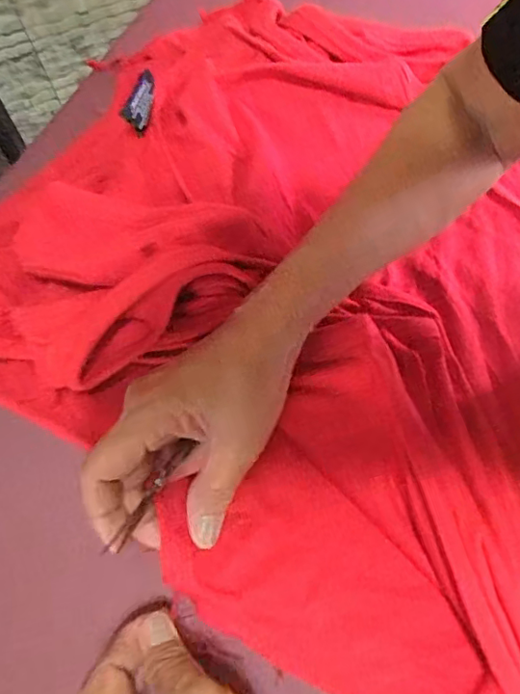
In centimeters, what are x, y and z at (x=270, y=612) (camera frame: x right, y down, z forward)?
(0.6, 13.4, 30.0)

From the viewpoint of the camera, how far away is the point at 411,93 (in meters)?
0.44

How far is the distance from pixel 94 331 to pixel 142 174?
142 mm

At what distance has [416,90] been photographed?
43.9cm

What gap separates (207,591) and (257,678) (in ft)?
0.18

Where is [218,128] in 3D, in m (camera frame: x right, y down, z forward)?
(-0.030, -0.160, 0.392)

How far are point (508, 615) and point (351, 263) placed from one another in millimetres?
197

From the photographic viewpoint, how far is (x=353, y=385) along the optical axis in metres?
0.33

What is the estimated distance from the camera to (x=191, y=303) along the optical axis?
0.35 meters

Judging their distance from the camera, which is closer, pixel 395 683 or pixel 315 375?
pixel 395 683

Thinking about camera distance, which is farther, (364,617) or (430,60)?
(430,60)

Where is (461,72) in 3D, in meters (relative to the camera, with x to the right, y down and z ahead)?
(0.123, -0.167, 0.320)

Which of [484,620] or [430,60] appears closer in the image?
[484,620]

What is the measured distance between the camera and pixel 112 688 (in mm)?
252

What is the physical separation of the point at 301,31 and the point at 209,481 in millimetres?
358

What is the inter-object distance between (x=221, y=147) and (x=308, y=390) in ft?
0.60

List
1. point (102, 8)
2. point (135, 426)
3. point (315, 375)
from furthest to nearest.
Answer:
point (102, 8) → point (315, 375) → point (135, 426)

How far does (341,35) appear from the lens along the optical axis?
1.407ft

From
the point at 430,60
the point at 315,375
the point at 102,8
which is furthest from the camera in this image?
the point at 102,8

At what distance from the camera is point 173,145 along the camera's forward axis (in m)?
0.40

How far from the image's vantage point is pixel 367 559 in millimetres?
321

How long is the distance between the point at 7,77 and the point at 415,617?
2.885 feet

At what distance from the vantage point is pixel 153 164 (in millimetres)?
398
